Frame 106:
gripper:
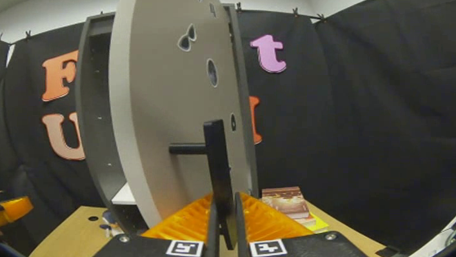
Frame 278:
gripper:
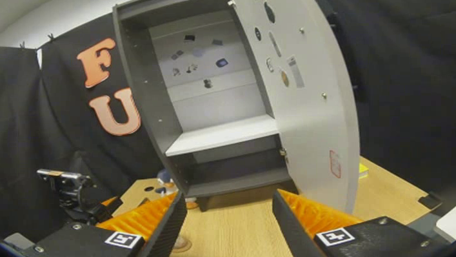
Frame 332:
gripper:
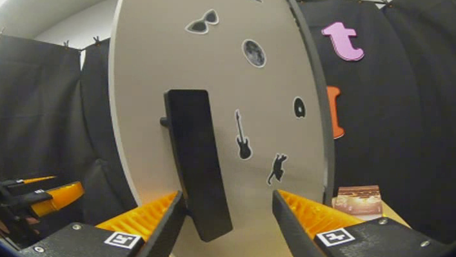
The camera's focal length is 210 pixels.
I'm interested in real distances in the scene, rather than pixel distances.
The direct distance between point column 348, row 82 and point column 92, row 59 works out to 1579 mm.
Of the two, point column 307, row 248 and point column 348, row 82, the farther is point column 348, row 82.
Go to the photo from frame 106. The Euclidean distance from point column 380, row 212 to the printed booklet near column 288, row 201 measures 653 mm.
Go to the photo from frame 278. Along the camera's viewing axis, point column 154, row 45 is 827 mm out.
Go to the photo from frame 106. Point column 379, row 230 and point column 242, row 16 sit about 1714 mm from each other.
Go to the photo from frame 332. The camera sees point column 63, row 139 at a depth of 912 mm.
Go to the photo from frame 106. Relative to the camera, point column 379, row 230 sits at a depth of 824 mm.
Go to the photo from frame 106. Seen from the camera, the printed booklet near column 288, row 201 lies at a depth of 798 mm.
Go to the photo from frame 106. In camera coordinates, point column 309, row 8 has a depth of 2021 mm.
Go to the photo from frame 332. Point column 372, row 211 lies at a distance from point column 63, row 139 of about 1522 mm.
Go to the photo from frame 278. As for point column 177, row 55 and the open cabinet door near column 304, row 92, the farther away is point column 177, row 55.
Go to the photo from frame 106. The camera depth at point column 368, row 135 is 951 mm.
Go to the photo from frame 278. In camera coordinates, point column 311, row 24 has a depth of 182 mm.
